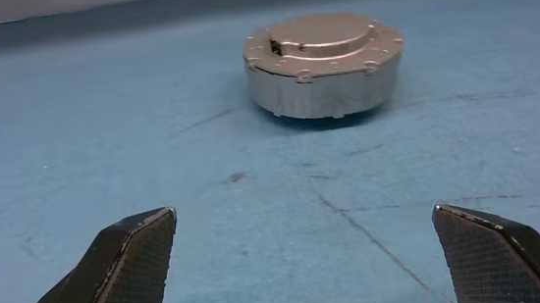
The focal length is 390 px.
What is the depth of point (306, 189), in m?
0.185
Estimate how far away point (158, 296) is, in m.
0.091
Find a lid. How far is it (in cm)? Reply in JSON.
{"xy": [323, 35], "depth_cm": 22.2}
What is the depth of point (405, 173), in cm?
18.3
